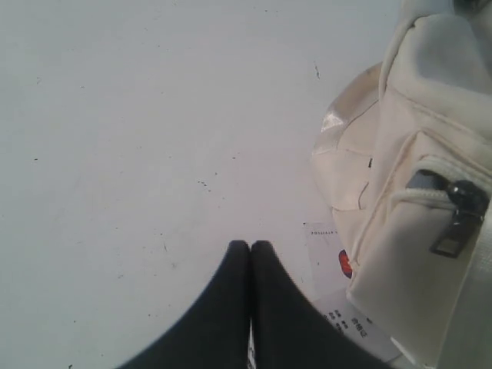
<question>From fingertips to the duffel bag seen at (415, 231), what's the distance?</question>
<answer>Estimated at 7.2 cm.</answer>
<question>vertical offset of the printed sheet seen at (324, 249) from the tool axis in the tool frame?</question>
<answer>Go 7.9 cm down.</answer>
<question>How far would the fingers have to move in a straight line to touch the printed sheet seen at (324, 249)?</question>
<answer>Close to 16.6 cm.</answer>
